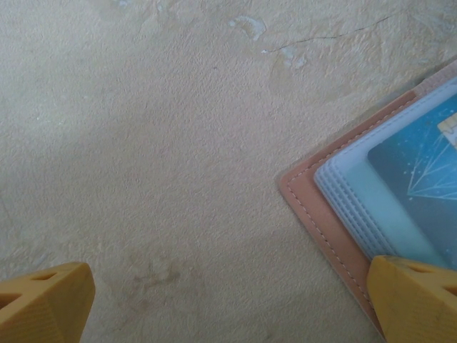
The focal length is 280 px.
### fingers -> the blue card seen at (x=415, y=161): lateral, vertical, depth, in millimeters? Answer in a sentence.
The fingertips need to go 59 mm to the right, 36 mm up and 11 mm forward.

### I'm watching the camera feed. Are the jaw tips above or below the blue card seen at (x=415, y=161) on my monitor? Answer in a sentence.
The jaw tips appear below the blue card seen at (x=415, y=161) in the image.

